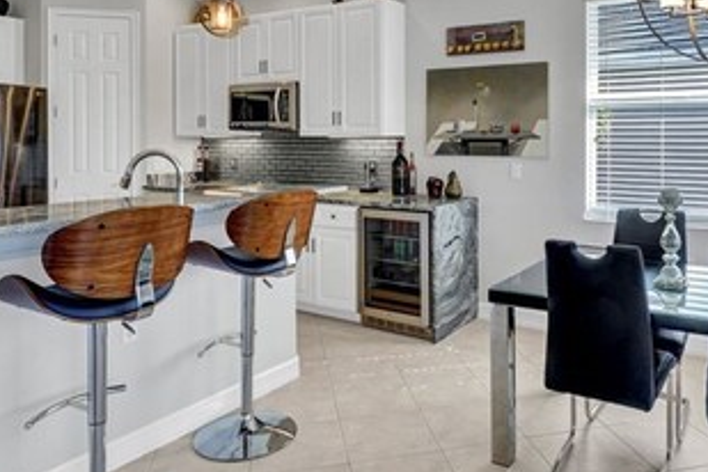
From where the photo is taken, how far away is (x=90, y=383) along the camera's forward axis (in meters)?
2.22

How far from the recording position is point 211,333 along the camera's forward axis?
10.1ft

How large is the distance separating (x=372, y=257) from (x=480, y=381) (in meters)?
1.25

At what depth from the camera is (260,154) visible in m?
5.60

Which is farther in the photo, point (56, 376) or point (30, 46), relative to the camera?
point (30, 46)

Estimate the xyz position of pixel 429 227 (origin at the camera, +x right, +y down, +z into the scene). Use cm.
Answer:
(52, -7, 393)

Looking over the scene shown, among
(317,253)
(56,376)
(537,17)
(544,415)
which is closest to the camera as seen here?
(56,376)

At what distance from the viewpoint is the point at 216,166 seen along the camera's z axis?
592 centimetres

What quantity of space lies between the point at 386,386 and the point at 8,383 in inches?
69.0

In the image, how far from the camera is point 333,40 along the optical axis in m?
4.56

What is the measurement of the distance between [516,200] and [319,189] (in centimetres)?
170

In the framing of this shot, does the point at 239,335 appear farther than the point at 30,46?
No

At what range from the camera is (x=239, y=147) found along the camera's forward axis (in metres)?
5.75

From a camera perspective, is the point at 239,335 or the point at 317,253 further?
the point at 317,253

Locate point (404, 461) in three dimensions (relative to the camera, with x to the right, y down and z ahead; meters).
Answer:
(0.24, 0.92, 2.67)

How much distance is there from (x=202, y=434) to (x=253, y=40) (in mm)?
3304

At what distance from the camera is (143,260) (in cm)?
202

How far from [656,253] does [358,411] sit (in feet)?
5.47

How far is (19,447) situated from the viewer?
7.98 ft

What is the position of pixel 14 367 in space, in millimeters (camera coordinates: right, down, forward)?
(-1155, 431, 2365)

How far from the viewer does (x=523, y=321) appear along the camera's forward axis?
4237 millimetres

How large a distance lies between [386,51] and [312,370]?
7.49 ft

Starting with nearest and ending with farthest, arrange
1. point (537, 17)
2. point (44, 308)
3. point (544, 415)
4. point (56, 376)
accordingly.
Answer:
1. point (44, 308)
2. point (56, 376)
3. point (544, 415)
4. point (537, 17)
